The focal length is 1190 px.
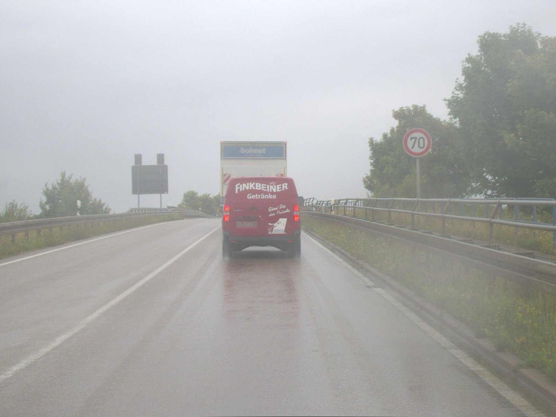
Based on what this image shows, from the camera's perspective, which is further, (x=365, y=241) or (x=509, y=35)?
(x=509, y=35)

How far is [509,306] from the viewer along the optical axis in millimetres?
11919

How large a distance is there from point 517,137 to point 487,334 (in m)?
23.3

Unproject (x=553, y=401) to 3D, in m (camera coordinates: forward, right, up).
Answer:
(8.64, 2.00, -1.40)

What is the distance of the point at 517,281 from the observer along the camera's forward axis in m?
14.6

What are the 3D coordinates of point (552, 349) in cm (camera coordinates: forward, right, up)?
(960, 222, -113)

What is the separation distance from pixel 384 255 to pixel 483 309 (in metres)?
11.0

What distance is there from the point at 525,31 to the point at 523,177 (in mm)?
5443

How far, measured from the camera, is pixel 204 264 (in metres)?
25.2

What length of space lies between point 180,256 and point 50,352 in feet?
53.5

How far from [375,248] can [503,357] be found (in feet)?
48.9

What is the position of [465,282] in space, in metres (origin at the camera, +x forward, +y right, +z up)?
(15.98, 2.52, -0.99)

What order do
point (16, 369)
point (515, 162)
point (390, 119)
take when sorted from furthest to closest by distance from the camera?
point (515, 162) > point (390, 119) > point (16, 369)

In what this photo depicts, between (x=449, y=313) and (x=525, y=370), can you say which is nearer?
(x=525, y=370)

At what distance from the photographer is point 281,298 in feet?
88.4

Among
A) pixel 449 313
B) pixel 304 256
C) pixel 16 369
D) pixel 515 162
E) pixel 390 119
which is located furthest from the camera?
pixel 515 162

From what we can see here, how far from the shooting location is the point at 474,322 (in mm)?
13014

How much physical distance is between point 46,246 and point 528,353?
2459 centimetres

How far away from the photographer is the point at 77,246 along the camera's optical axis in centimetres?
3306

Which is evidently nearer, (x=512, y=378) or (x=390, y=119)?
(x=512, y=378)

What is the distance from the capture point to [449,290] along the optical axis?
1527 cm

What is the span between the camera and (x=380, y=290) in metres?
18.4

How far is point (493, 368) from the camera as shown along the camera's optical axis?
38.3ft
